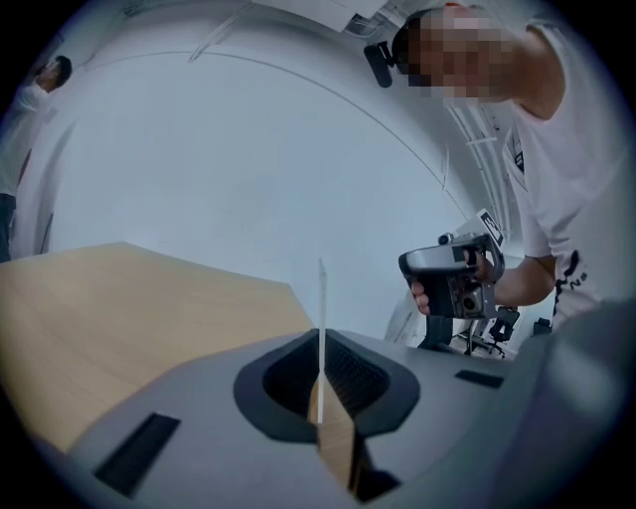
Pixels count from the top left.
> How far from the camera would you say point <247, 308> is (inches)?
approximately 17 in
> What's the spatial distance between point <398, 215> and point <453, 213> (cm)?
approximately 114 cm
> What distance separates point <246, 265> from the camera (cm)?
approximately 74 cm
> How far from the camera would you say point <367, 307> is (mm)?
approximately 1098 mm
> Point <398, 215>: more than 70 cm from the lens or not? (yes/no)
yes
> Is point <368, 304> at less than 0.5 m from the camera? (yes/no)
no
